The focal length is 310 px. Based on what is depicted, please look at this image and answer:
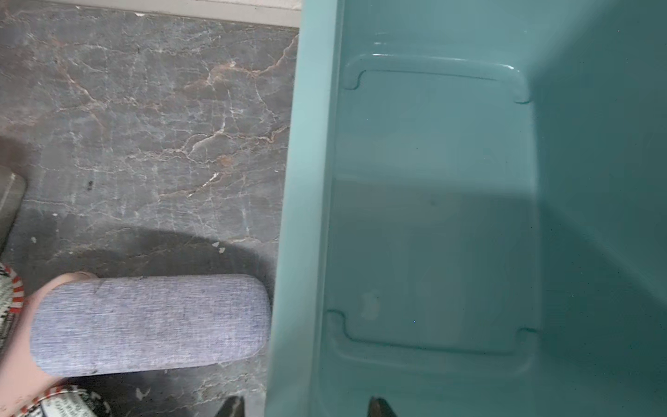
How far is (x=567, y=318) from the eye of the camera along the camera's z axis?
23.9 centimetres

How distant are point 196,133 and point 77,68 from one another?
13.6 centimetres

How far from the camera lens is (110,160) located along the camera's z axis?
0.908 ft

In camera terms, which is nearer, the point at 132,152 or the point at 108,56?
the point at 132,152

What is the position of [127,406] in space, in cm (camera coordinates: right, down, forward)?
(-16.8, 15.0, 22.9)

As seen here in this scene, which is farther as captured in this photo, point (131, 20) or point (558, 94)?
point (131, 20)

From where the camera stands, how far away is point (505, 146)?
0.972 feet

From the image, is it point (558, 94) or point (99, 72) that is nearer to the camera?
point (558, 94)

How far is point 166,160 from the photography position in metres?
0.280

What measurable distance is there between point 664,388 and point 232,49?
38.9cm

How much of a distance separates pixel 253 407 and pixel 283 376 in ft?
0.630

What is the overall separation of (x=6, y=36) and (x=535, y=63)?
0.504 metres

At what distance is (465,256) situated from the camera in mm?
274

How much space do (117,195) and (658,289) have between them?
389 millimetres

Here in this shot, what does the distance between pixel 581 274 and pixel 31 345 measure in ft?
1.247

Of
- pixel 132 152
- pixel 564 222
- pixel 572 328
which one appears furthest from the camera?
pixel 132 152

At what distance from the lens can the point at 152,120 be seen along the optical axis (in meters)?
0.289

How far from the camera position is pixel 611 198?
0.722 ft

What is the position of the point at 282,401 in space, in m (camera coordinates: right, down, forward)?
(-0.015, 0.051, 0.083)

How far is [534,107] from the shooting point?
303 millimetres

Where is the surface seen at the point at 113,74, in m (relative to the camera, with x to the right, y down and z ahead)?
(-0.215, -0.120, 0.297)

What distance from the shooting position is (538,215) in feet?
0.924

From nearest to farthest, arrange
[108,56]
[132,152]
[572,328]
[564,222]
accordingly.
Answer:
[572,328] < [564,222] < [132,152] < [108,56]
